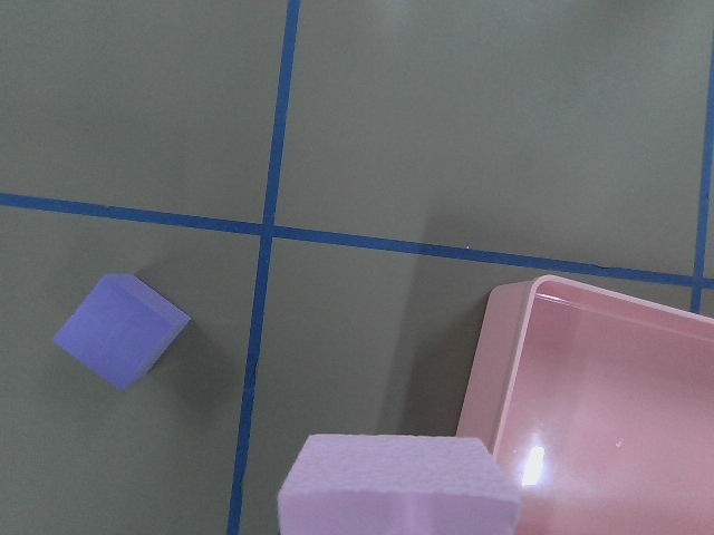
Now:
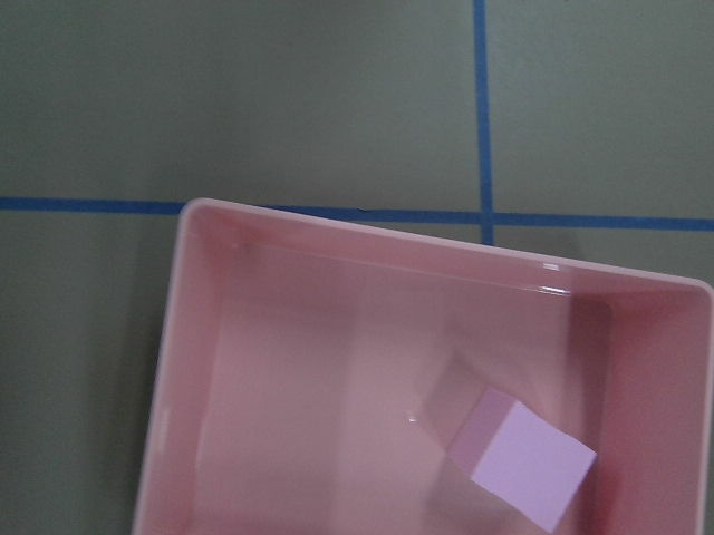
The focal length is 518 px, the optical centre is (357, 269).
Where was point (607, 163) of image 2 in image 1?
out of view
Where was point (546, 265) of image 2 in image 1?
out of view
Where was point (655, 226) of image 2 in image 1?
out of view
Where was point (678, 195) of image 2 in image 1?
out of view
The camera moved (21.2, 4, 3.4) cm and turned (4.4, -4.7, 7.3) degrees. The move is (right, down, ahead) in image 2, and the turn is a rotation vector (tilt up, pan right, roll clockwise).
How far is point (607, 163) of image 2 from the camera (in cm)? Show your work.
Match in image 1: out of view, so can't triangulate
Estimated depth ≈ 42.9 cm
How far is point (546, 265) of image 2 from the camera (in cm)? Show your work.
Match in image 1: out of view, so can't triangulate
Estimated depth ≈ 32.2 cm
